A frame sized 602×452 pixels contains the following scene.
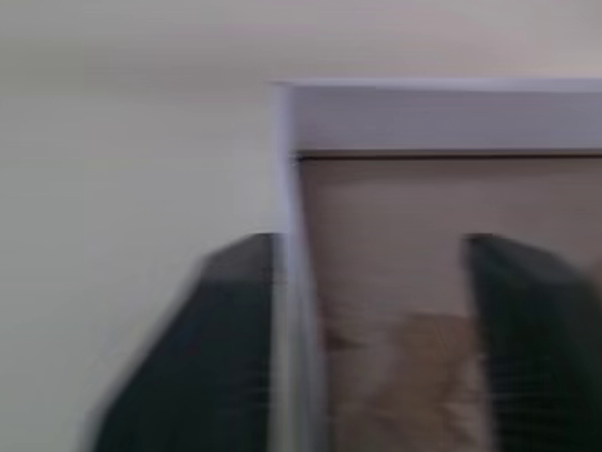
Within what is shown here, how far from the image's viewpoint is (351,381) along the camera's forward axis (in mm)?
113

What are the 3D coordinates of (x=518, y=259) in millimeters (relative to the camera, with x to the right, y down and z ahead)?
(27, 4, 87)

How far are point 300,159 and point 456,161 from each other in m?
0.031

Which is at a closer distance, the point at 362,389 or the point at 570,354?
the point at 570,354

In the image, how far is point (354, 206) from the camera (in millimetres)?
132

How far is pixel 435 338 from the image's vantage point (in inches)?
4.72

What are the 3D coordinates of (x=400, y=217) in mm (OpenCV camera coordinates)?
(18, -2, 133)

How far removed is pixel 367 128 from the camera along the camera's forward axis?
0.443 ft

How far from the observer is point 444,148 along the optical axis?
14.0 cm

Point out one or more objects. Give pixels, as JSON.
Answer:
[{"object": "white box", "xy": [591, 119]}]

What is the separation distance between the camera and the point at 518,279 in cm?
8.2

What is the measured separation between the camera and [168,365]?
0.071 m

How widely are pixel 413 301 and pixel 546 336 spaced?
0.051 meters

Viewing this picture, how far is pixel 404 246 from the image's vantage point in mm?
130

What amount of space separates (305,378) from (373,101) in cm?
5.5
